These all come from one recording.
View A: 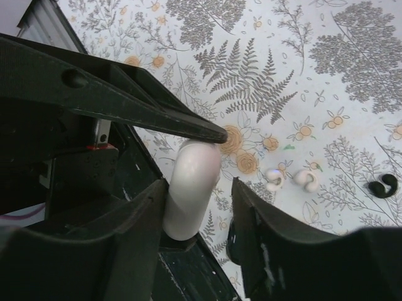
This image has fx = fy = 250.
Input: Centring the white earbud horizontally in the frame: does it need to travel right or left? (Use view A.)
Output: Left.
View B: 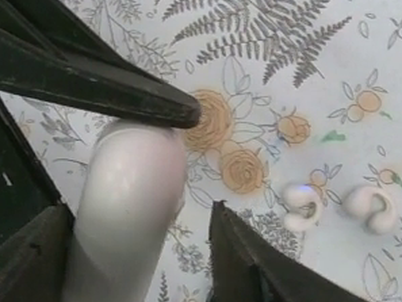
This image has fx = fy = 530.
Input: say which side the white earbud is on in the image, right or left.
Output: Right.
